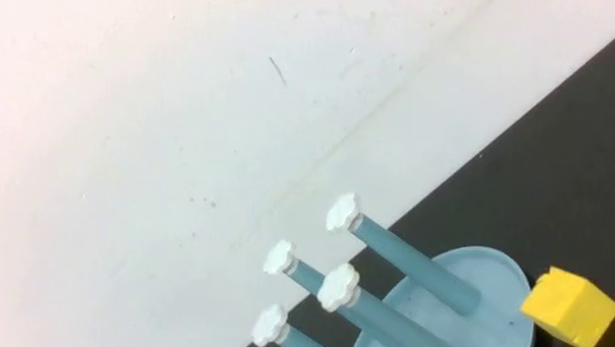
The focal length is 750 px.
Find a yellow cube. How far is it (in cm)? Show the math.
Pixel: (564, 303)
Edge pixels: (553, 333), (587, 282)
Apparent size = √((587 − 553)² + (333 − 282)²) = 61 px
Physical size ≈ 2.8 cm
Depth = focal length × physical size ÷ apparent size = 750 × 2.8 ÷ 61 = 34.4 cm
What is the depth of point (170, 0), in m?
0.449
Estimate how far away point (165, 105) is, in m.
0.496
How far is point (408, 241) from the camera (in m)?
0.515
